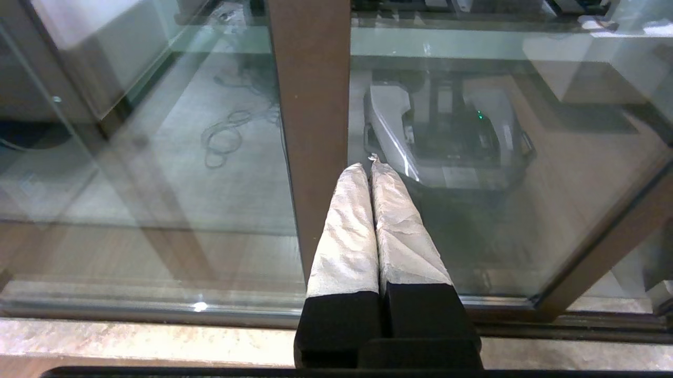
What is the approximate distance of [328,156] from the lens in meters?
0.43

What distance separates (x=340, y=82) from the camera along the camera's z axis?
0.36 m

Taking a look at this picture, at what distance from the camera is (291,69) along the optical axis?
0.34 m

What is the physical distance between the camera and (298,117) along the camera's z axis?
389mm

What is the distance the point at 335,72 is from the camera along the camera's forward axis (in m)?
0.35

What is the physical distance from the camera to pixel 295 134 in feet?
1.34

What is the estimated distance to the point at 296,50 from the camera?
12.96 inches

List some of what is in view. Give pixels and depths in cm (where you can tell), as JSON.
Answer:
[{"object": "brown post", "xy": [309, 131], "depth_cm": 40.4}, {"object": "floor track", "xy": [158, 309]}]

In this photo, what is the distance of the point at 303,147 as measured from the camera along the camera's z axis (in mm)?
423
